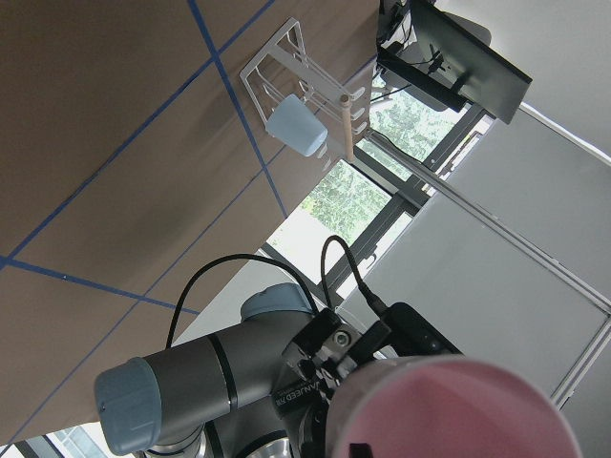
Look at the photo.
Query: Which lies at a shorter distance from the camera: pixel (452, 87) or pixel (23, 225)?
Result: Pixel (23, 225)
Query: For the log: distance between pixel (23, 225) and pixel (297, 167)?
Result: 28.9 inches
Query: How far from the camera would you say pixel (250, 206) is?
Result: 43.9 inches
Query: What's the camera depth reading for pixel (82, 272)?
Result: 28.8 inches
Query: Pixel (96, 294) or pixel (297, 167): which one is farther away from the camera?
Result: Pixel (297, 167)
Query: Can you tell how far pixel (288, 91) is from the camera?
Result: 34.6 inches
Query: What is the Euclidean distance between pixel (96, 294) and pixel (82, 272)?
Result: 3.8 inches
